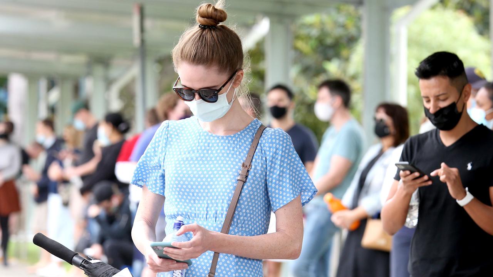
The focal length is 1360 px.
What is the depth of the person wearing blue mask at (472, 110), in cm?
868.7
